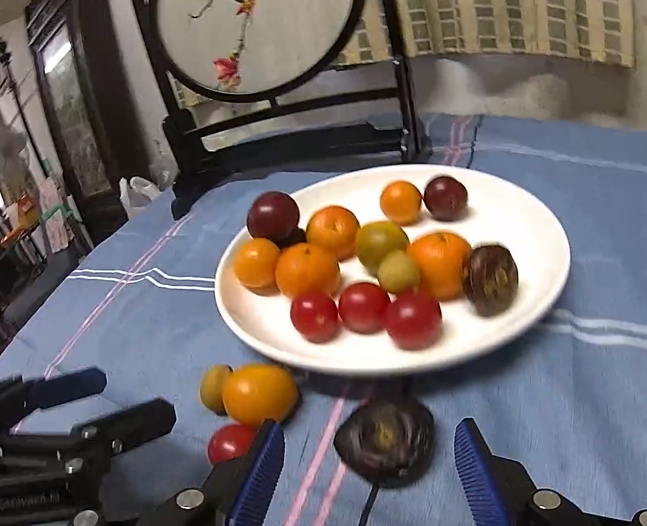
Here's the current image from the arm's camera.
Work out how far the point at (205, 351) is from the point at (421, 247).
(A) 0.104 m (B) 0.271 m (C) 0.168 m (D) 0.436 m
(C)
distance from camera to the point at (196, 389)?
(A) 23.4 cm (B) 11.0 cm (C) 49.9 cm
(A)
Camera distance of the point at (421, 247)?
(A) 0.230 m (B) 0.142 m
(A)
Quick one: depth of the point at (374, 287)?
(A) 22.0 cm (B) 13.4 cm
(A)
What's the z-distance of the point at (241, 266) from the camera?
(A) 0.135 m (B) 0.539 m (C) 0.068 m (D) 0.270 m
(D)
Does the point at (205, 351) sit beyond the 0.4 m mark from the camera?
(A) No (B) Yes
(A)
